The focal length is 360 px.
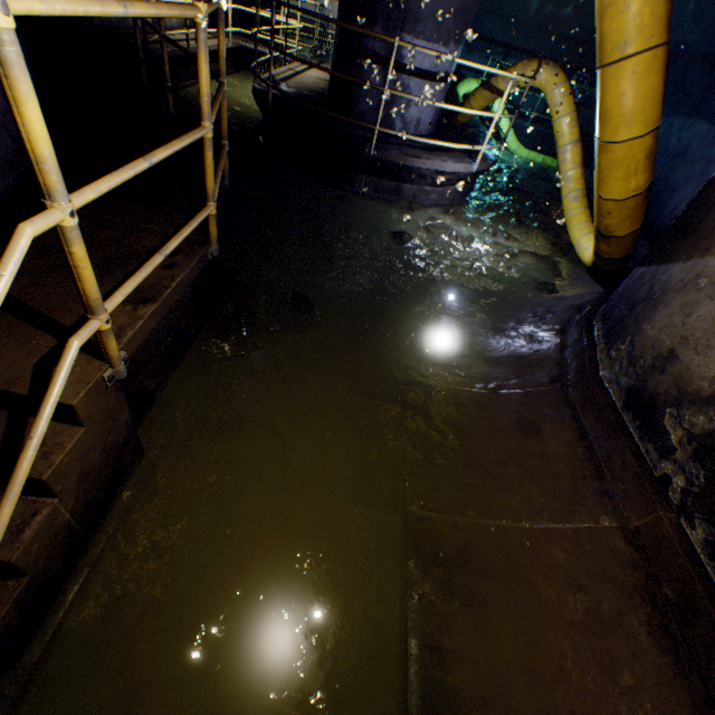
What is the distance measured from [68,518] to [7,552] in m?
0.26

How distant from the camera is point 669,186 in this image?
21.5ft

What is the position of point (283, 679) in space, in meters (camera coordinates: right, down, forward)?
(-0.37, 1.59, 1.76)

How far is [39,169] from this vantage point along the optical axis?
107 centimetres

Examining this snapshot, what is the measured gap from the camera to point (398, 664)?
190cm

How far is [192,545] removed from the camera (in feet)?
6.81

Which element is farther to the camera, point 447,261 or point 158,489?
point 447,261

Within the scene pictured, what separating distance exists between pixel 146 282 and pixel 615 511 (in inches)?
128

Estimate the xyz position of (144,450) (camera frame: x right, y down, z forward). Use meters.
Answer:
(-1.32, 0.58, 2.22)

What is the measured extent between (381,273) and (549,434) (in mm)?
2857

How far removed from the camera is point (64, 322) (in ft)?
5.79

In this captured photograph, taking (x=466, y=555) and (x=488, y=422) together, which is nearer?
(x=466, y=555)

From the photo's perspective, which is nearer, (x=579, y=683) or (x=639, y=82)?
(x=579, y=683)

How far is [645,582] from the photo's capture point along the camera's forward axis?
6.63 feet

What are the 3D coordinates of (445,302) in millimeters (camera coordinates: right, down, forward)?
(1070, -675, 4363)

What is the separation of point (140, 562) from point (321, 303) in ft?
9.14

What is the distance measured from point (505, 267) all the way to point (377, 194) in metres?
2.41

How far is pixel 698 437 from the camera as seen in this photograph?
6.85 ft

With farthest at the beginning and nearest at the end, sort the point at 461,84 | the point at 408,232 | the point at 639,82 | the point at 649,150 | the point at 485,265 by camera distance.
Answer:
the point at 461,84 > the point at 408,232 > the point at 485,265 > the point at 649,150 > the point at 639,82

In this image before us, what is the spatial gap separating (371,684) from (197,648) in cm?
90

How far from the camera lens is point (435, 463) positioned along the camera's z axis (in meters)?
2.68

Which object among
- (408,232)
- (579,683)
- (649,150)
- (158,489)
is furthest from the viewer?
(408,232)

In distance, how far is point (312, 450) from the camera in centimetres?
268
